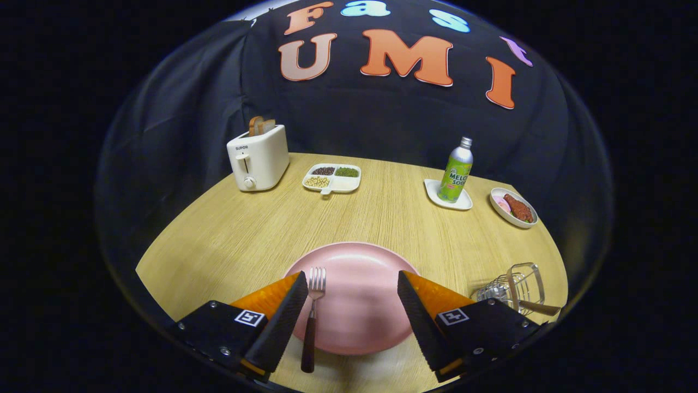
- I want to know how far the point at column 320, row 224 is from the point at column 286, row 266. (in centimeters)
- 12.3 cm
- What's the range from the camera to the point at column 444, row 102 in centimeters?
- 51.0 cm
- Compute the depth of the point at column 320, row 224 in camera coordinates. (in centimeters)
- 35.2 cm
